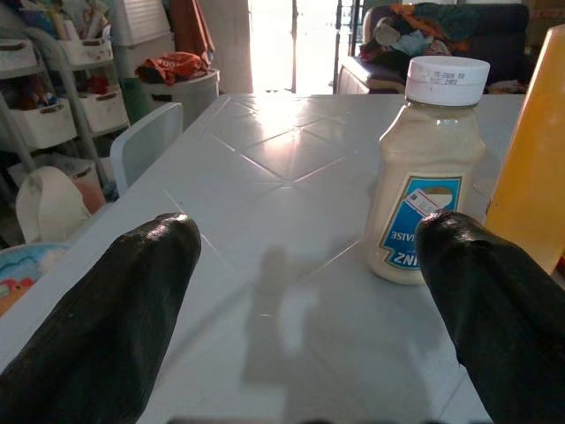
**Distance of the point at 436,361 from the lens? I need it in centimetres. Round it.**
Close to 20 centimetres.

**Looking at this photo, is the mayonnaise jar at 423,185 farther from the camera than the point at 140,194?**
No.

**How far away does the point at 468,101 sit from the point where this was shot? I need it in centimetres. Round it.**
18 centimetres or so.

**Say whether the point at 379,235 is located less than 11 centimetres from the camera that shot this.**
No.

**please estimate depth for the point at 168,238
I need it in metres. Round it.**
Maybe 0.08 metres.

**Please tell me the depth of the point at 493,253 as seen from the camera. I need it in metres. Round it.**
Depth: 0.07 metres.

